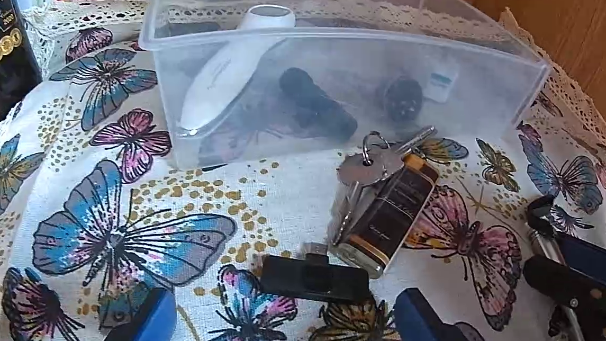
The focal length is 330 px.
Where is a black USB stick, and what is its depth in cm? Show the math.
Position in the image: (315, 280)
Opposite edges: (263, 265), (368, 279)
Span in the image = √((368 − 263)² + (279 − 265)²) = 106 px
Real span ≈ 4.3 cm
Distance from the camera = focal length × real span ÷ span in the image = 330 × 4.3 ÷ 106 = 13.4 cm
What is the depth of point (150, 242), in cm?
13.2
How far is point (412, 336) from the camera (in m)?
0.092
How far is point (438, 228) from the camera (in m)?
0.154
